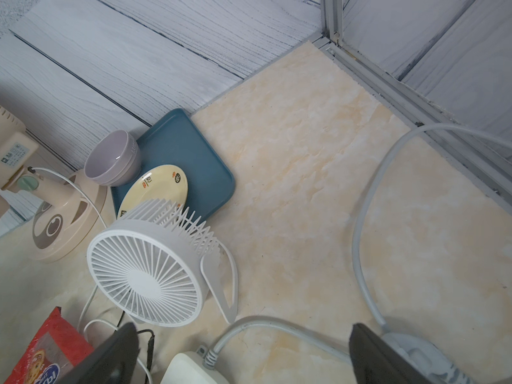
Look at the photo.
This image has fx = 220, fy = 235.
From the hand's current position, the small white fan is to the left.
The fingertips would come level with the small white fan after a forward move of 90 mm.
